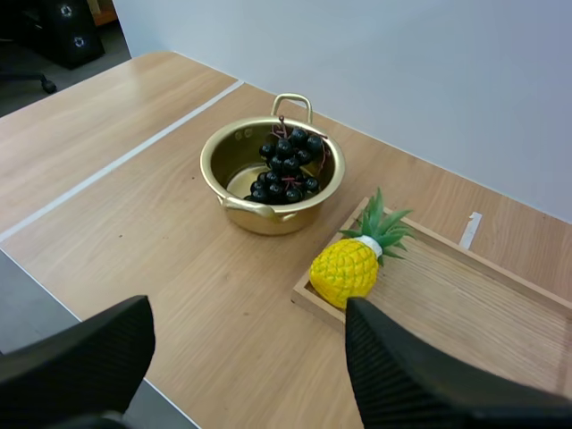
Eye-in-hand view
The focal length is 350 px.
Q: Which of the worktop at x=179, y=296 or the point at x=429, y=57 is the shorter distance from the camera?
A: worktop at x=179, y=296
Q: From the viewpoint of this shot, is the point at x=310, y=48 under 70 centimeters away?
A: yes
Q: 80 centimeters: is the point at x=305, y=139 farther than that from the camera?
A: no
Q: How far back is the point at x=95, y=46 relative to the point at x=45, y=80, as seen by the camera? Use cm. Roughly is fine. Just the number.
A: 27
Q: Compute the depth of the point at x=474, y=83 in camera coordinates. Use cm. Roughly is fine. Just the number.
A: 42
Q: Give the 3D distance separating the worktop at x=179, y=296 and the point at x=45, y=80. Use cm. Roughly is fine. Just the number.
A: 194
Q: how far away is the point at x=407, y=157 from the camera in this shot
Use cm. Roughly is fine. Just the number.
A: 52
